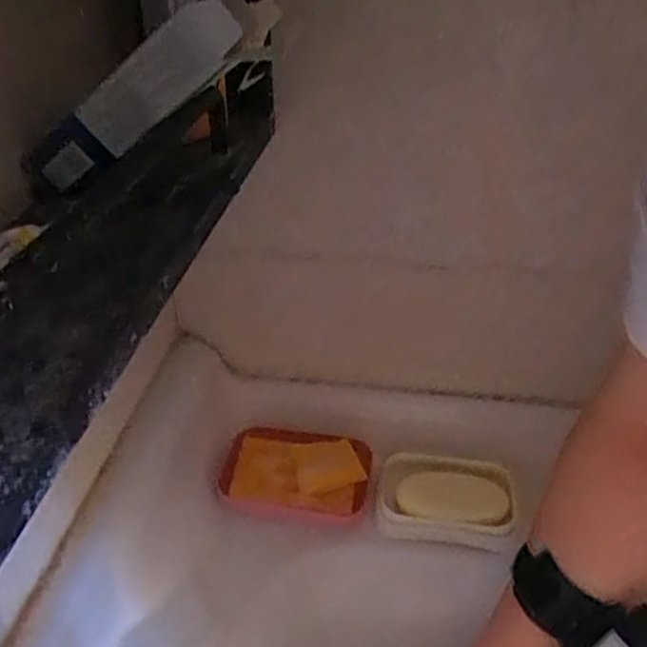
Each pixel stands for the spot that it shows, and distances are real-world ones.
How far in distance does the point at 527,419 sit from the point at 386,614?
0.713 ft

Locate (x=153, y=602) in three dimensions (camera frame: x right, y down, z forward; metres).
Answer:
(-0.124, 0.204, 0.484)

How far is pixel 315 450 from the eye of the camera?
0.59m

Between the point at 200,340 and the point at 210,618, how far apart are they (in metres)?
0.24

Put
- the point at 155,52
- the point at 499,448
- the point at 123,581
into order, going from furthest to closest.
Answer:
the point at 499,448 → the point at 123,581 → the point at 155,52

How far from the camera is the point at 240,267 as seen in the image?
59.6cm

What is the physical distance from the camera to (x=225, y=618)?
501 millimetres

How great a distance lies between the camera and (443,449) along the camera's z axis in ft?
1.98

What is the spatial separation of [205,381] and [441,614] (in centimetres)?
28.6

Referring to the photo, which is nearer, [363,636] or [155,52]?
[155,52]

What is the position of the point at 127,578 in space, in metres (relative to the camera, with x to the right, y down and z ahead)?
(-0.142, 0.185, 0.480)

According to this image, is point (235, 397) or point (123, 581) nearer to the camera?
point (123, 581)

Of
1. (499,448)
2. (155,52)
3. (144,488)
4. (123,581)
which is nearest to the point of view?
(155,52)

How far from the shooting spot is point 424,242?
22.80 inches

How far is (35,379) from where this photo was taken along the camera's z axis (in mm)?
237

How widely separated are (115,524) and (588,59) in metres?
0.49

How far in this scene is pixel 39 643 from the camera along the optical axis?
0.44 metres

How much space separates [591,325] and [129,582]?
0.43 metres

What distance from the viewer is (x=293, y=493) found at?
1.818 ft

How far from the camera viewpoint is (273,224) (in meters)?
0.58

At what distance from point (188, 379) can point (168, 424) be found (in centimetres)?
5.2

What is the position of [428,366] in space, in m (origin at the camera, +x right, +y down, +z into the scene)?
(0.102, 0.042, 0.643)
